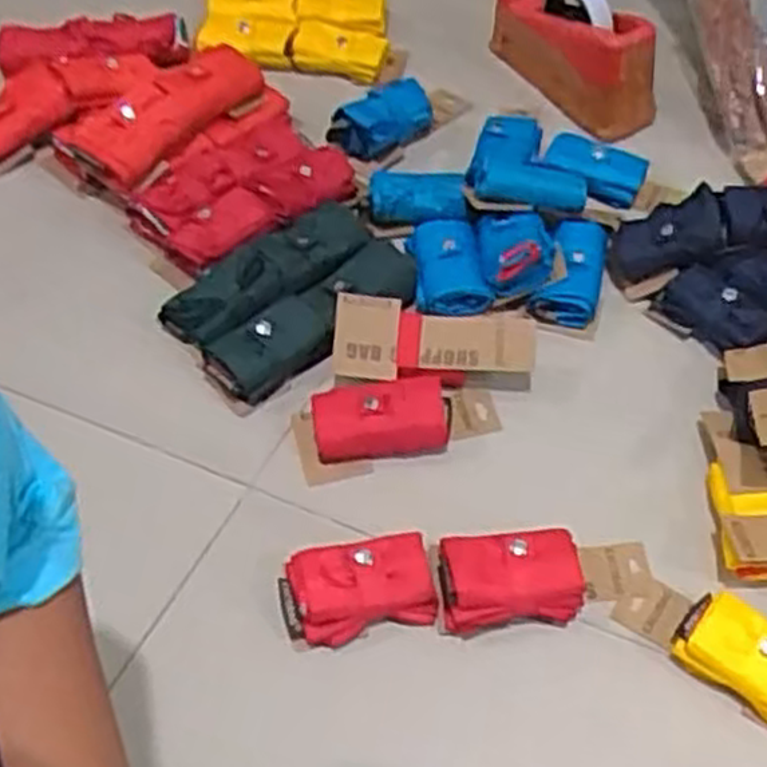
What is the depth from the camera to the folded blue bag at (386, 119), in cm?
95.8
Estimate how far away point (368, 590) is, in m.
0.661
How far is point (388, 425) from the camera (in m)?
0.746
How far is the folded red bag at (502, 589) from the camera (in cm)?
69.4
